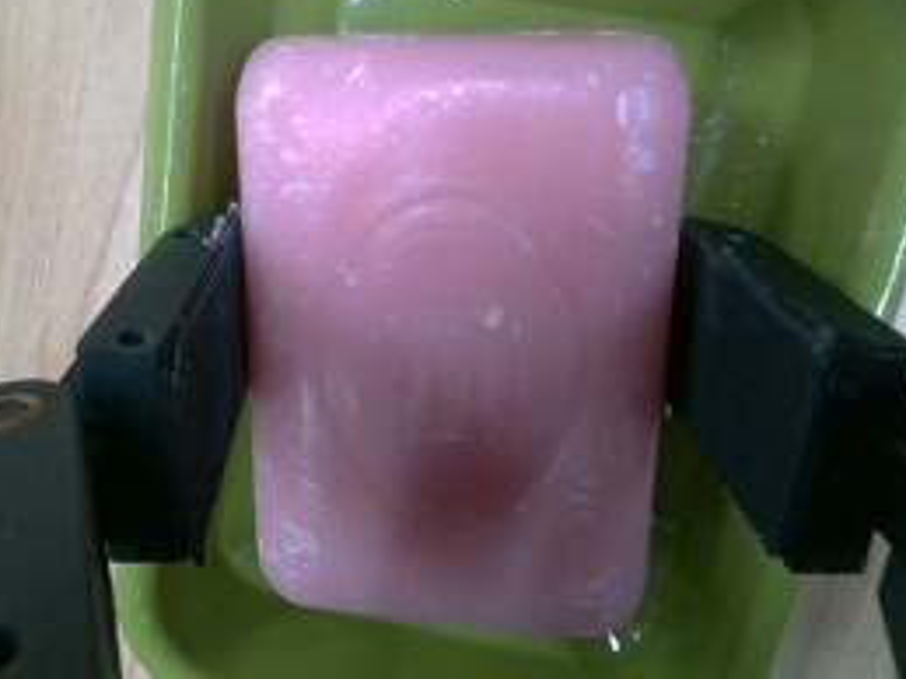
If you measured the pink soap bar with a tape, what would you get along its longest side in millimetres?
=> 63
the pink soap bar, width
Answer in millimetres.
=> 44
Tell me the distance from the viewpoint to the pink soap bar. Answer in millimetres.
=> 74
